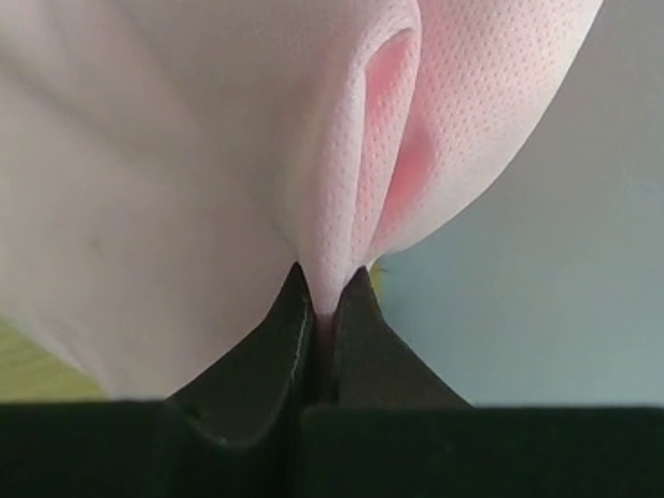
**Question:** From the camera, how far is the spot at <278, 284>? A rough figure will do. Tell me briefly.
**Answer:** That's 15cm.

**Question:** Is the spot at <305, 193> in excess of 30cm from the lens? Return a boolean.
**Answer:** false

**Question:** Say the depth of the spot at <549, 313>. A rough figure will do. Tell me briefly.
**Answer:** Close to 44cm.

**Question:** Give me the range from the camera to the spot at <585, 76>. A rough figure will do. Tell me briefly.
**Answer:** Maybe 37cm.

